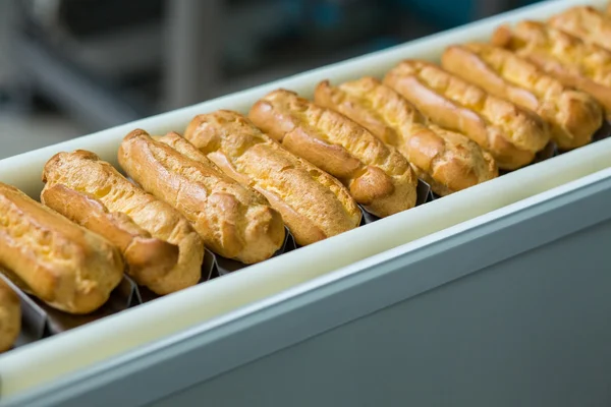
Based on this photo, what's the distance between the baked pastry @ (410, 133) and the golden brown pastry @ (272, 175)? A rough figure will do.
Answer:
About 11 cm
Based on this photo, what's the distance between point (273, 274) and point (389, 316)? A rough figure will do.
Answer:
About 7 cm
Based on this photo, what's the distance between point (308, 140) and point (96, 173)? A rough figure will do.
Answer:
About 13 cm
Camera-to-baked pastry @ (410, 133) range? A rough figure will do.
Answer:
About 91 cm
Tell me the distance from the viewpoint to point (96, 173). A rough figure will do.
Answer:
About 82 cm
